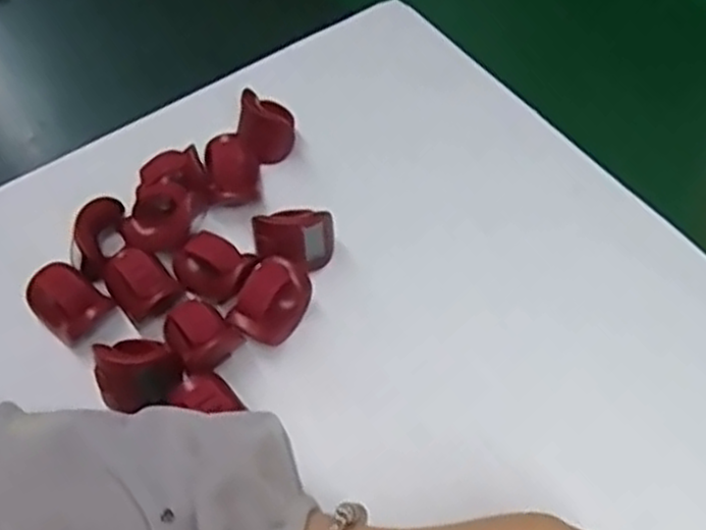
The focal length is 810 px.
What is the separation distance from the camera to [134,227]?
395 millimetres

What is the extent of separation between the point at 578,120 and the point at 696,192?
25.2 centimetres

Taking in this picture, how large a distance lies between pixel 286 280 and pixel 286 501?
0.401 ft

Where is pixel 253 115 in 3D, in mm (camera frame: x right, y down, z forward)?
(-54, -81, 434)

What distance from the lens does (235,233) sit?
16.94 inches

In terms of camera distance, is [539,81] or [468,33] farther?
[539,81]

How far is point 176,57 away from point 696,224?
0.959 metres

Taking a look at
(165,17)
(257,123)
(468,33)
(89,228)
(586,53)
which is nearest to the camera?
(89,228)

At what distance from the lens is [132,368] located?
352mm

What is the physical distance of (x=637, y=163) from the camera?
1319 mm

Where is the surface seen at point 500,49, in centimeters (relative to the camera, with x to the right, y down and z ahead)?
(20.4, -29.8, 112.9)

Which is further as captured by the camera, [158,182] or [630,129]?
[630,129]

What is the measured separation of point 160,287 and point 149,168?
0.230 feet

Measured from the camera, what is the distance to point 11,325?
1.757 feet

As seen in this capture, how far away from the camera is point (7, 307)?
52.2 centimetres

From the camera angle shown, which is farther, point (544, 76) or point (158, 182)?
point (544, 76)

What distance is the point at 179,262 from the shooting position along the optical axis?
39.2 cm

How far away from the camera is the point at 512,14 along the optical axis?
110.2 centimetres

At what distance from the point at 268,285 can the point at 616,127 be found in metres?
1.045

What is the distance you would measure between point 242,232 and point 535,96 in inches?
34.61

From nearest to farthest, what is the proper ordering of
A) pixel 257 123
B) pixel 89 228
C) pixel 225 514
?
1. pixel 225 514
2. pixel 89 228
3. pixel 257 123

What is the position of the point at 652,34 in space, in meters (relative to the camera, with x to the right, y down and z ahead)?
(0.439, -0.339, 1.213)

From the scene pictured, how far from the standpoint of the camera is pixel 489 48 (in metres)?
1.122
